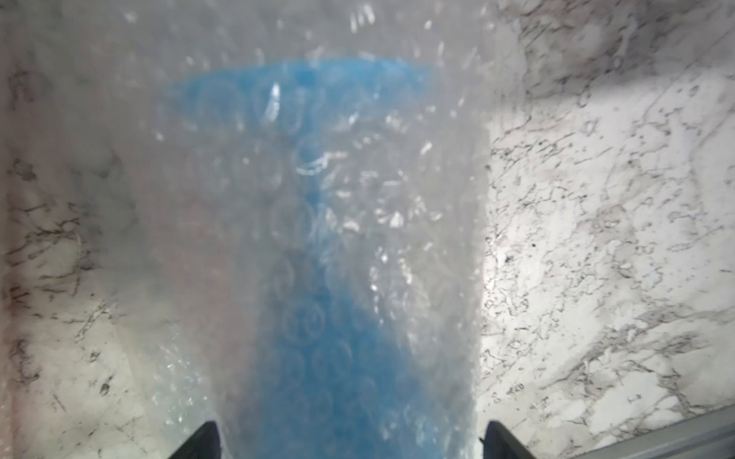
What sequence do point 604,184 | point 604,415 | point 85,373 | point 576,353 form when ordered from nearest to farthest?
point 85,373 < point 604,184 < point 576,353 < point 604,415

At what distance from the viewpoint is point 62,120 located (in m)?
0.108

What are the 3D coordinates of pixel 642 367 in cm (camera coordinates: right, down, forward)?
(17.6, 8.4, 21.2)

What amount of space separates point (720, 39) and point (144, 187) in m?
0.257

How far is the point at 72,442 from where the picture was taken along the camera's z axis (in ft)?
0.444

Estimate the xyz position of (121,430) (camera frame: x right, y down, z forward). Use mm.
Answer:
(-119, 91, 140)

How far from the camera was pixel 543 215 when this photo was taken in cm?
16.5

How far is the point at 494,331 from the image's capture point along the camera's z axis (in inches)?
6.95

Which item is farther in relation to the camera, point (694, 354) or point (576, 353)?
point (694, 354)

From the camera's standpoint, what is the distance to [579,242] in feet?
0.573

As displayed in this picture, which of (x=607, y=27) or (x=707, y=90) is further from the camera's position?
(x=707, y=90)

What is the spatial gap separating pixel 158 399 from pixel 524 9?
0.225 m

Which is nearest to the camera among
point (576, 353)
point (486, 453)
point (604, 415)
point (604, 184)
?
point (486, 453)

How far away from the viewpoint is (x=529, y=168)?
0.157m

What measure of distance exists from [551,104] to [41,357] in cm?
24.4

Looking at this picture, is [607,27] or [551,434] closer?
[607,27]

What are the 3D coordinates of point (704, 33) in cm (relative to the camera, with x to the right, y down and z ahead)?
(14.9, -8.1, 16.1)

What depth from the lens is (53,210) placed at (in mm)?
113

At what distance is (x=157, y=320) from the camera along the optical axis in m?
0.132

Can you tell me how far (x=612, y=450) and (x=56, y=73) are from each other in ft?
1.189

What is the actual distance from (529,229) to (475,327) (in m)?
0.054

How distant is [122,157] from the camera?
11.5cm

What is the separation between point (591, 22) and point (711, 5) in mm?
59
